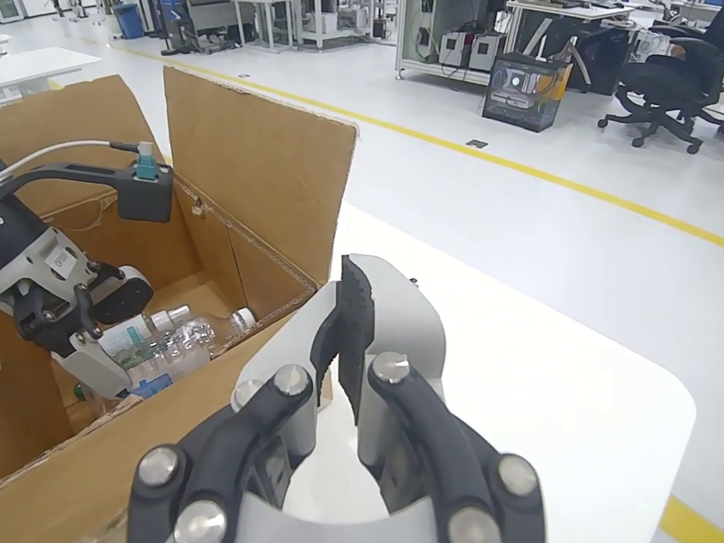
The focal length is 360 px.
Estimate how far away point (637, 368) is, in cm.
39.4
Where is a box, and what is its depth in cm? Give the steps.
Pixel: (525, 91)
Edges: (490, 81), (561, 99)
Size in the image = √((561 − 490)² + (99 − 81)²) = 73 px
True size ≈ 49.5 cm
Depth = focal length × true size ÷ size in the image = 360 × 49.5 ÷ 73 = 244.1 cm
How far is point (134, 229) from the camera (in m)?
0.415
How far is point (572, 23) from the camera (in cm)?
244.4
